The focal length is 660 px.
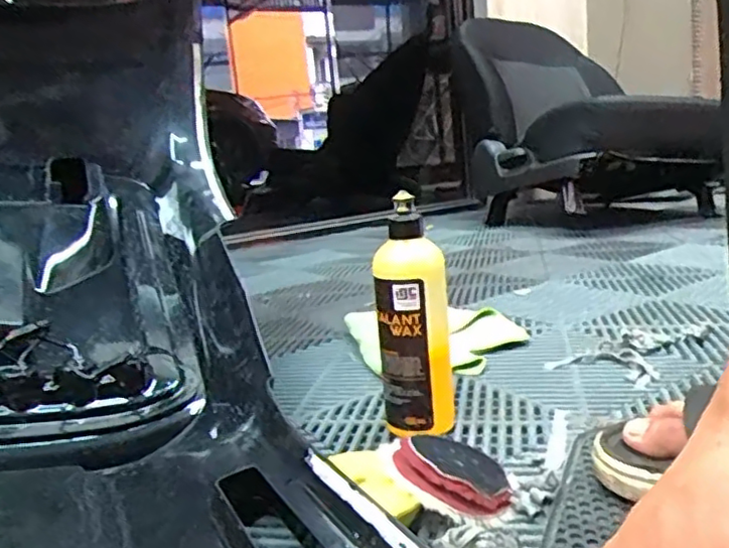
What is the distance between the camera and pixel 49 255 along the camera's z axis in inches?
30.84

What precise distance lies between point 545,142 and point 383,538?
1.30m

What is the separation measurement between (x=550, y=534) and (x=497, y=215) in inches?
58.14

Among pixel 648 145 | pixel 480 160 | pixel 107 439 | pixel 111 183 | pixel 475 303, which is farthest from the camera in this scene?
pixel 480 160

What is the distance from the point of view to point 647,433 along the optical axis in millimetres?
473

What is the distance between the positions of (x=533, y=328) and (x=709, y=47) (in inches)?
63.13

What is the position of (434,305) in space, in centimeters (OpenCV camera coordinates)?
(6.1, 2.8, 57.6)

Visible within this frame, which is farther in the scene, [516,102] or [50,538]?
[516,102]

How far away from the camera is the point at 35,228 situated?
781mm

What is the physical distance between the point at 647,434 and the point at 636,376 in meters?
0.21

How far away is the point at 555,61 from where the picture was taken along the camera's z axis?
1.97m

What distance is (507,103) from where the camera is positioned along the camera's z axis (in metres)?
1.90

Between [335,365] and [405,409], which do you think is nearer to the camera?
[405,409]

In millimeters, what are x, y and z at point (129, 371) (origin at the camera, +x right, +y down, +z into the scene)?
(-211, 87, 598)

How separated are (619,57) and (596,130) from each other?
88.7cm

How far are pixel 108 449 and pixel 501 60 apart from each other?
164.1cm

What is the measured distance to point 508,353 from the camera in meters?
0.78

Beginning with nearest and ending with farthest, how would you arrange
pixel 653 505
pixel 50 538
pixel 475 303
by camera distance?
pixel 653 505 < pixel 50 538 < pixel 475 303

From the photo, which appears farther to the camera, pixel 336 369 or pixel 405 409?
pixel 336 369

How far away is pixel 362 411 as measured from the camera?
0.67 m

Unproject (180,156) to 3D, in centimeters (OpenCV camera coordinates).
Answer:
(-24.6, -15.7, 89.1)

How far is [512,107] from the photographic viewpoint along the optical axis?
1.89m

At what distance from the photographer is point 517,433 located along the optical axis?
0.59 metres
